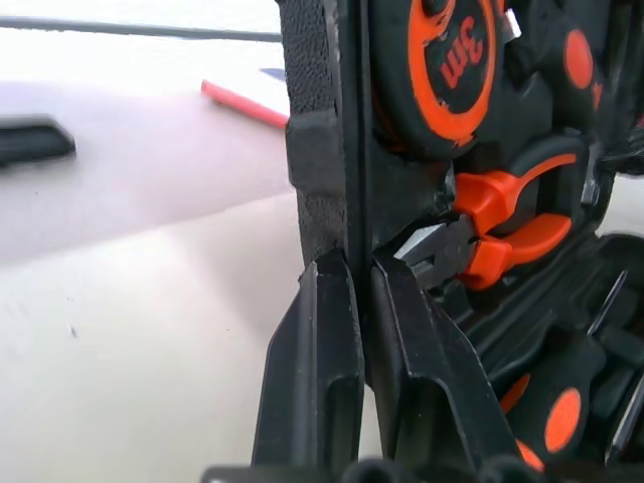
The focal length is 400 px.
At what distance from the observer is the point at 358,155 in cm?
8.5

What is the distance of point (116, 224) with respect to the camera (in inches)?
9.24

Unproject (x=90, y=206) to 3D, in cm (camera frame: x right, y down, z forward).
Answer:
(-14.6, -2.3, 24.8)

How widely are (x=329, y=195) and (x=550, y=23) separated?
0.106 meters

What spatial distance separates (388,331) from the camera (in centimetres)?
6.7

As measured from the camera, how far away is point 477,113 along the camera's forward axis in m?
0.111

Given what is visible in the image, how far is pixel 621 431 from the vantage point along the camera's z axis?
0.132 meters

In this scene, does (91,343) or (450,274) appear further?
(91,343)

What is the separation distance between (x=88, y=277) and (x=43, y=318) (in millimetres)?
30

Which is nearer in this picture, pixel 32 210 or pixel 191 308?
pixel 191 308

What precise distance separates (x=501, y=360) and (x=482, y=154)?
2.73 inches

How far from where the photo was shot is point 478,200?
0.129 metres

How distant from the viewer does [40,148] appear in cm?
28.8

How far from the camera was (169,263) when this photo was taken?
21.0 cm

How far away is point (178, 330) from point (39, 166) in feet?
0.661

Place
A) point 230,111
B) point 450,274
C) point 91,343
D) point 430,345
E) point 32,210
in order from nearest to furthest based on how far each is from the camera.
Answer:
point 430,345 < point 450,274 < point 91,343 < point 32,210 < point 230,111

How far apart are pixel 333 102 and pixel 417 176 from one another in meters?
0.039

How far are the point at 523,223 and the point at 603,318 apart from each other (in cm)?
5.3

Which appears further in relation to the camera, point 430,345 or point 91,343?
point 91,343

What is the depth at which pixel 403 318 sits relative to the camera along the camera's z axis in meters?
0.068

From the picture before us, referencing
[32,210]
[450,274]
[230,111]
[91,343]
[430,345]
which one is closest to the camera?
[430,345]

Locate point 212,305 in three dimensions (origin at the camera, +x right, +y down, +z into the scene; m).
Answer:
(-0.051, 0.029, 0.187)

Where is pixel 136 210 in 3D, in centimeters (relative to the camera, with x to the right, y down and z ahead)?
(-11.8, -2.1, 25.3)
